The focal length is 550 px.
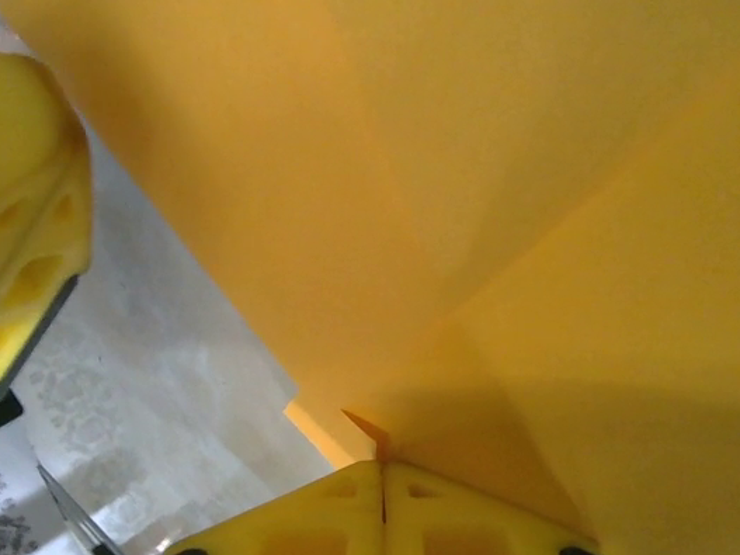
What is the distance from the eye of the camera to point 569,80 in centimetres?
4.8

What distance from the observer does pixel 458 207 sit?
6.3cm

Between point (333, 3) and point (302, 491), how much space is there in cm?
6.4

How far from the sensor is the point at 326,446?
0.108 metres

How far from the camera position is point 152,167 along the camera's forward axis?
0.112m

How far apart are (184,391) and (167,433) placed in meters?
0.041

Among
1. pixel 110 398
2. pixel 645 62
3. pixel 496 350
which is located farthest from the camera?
pixel 110 398

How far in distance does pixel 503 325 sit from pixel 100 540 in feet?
1.720

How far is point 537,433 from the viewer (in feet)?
0.227

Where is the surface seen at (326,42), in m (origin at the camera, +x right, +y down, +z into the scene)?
(-0.005, -0.028, 0.066)

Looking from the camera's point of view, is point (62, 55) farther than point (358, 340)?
Yes

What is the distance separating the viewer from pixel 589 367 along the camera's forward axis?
0.198ft

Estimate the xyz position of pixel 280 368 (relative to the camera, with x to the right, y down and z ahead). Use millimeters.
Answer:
(-18, 18, 109)

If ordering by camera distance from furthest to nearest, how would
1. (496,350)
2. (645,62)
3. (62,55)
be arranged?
1. (62,55)
2. (496,350)
3. (645,62)

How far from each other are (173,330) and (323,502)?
8.2 cm

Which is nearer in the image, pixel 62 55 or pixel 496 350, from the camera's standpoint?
pixel 496 350

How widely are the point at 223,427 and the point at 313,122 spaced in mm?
98

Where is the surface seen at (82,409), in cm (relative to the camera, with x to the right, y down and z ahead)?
(-14.8, 6.8, 28.4)

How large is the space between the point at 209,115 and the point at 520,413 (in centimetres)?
6.6

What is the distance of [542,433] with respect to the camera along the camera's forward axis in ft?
0.225

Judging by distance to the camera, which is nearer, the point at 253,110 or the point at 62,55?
the point at 253,110

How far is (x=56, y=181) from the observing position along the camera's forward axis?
0.242 ft

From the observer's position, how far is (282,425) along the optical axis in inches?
4.65
